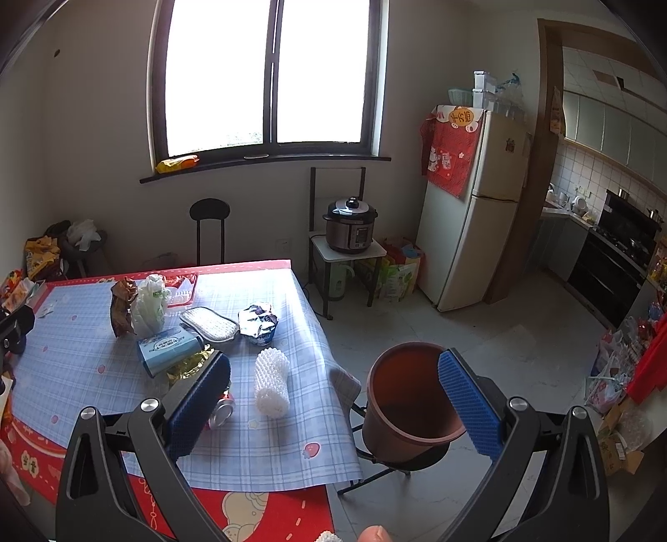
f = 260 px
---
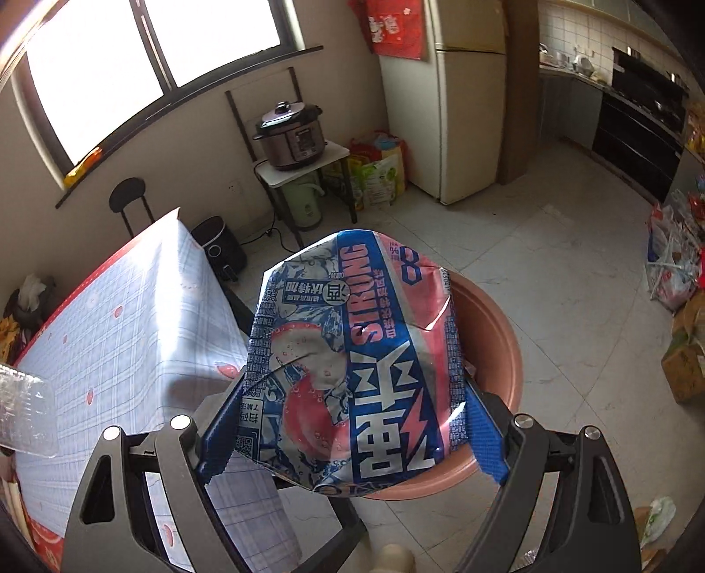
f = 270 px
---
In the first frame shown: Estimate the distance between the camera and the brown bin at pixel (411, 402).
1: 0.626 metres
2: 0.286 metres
1: 0.626 metres
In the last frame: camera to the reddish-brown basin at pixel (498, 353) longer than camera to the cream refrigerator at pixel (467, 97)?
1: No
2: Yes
1: No
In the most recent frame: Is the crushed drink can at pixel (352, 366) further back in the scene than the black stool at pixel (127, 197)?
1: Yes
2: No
2: No
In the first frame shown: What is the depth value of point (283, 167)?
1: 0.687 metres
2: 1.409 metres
2: 1.409 metres
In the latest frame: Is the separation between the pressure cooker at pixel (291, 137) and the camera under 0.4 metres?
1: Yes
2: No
2: No
